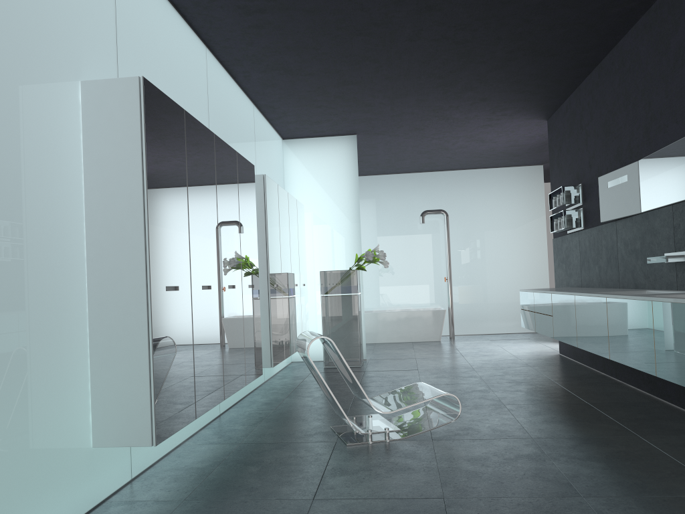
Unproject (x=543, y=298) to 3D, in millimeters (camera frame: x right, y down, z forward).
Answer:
(2489, 349, 7344)

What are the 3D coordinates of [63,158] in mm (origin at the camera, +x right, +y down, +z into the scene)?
(-1592, -633, 3382)

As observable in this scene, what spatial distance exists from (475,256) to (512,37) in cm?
766

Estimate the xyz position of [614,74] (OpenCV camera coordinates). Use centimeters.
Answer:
(306, -219, 667)

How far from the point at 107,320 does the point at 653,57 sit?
5.39 metres

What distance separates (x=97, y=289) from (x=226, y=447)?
1863 mm

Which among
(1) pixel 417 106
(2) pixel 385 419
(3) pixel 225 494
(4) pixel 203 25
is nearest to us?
(3) pixel 225 494

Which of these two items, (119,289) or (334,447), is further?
(334,447)

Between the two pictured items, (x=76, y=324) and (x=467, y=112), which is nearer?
(x=76, y=324)

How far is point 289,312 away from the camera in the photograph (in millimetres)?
7862

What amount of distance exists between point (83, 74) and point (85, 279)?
1.26 meters

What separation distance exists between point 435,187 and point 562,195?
571 centimetres

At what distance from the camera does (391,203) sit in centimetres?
1371

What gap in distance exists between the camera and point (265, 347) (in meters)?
6.77

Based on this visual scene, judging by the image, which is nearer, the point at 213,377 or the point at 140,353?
the point at 140,353

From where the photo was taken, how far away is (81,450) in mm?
3438

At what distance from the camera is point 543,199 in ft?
43.9

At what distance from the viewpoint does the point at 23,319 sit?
2.96 m

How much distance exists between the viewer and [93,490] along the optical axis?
11.6ft

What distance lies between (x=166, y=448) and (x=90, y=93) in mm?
2686

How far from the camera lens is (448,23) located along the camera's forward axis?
230 inches

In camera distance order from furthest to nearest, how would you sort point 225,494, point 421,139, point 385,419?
point 421,139 → point 385,419 → point 225,494

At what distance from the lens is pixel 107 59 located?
13.0 feet
